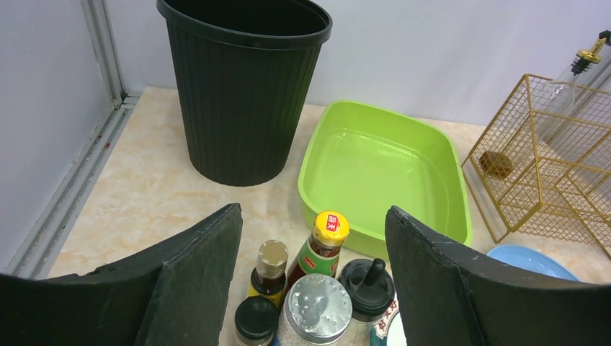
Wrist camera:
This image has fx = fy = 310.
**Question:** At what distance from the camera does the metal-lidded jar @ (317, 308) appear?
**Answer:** 26.3 cm.

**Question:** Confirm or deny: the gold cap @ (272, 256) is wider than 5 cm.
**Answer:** No.

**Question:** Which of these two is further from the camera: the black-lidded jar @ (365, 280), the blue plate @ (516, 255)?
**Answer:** The blue plate.

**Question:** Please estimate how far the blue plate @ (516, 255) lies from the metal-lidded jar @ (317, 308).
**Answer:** 44.8 cm.

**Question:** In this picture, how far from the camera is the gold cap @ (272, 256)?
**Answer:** 28.7 cm.

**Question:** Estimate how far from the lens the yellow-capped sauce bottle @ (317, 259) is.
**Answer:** 29.2 cm.

